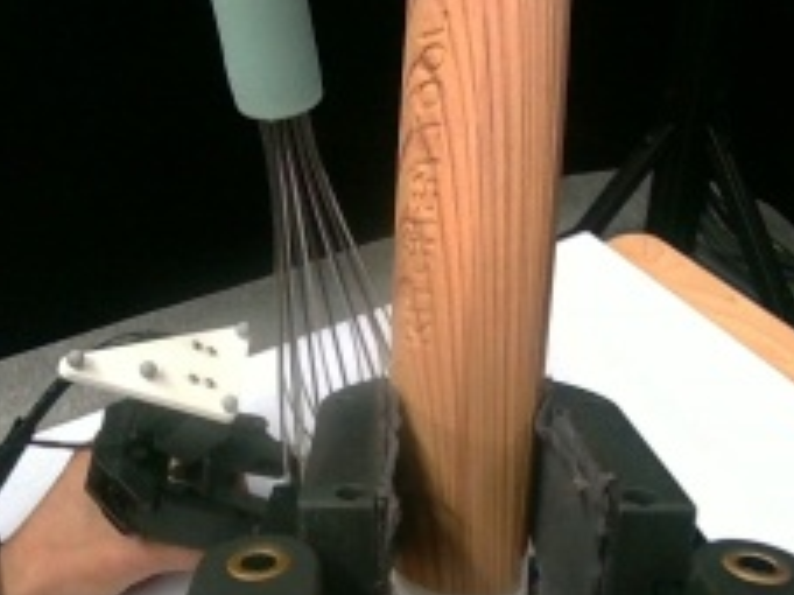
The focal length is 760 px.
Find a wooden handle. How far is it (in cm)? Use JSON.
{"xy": [487, 36], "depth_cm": 8.6}
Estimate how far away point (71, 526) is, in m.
0.368
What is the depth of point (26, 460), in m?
0.498
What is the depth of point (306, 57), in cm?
17.1
